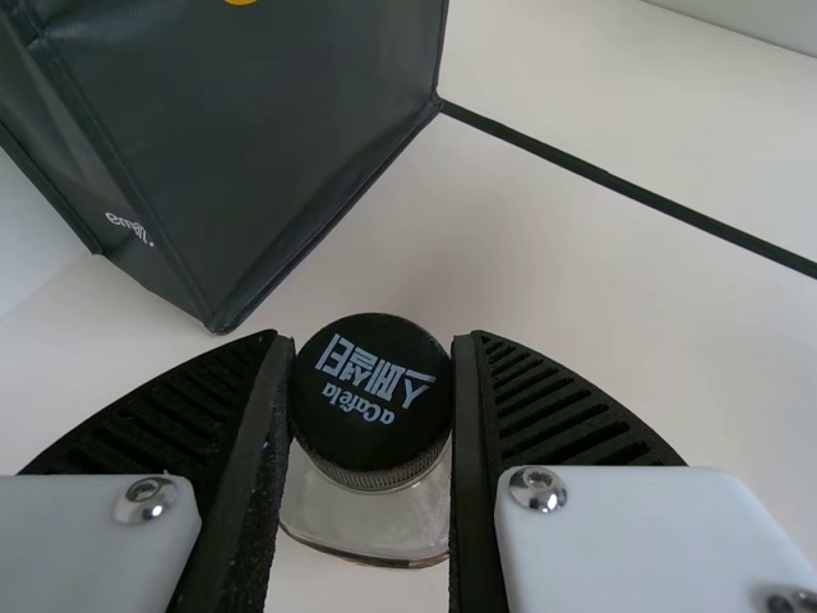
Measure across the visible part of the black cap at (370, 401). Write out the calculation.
Actual size: about 4.1 cm
Edge pixels: (370, 314), (370, 488)
Size in the image = 488 - 314 = 174 px
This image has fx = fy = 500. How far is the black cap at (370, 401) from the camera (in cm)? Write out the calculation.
Distance from the camera = focal length * actual size / size in the image = 500 * 4.1 / 174 = 11.8 cm
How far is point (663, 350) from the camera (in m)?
0.336
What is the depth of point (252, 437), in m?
0.089
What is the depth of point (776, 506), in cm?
28.7
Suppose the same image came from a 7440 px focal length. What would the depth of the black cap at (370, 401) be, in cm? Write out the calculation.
Distance from the camera = focal length * actual size / size in the image = 7440 * 4.1 / 174 = 175.3 cm
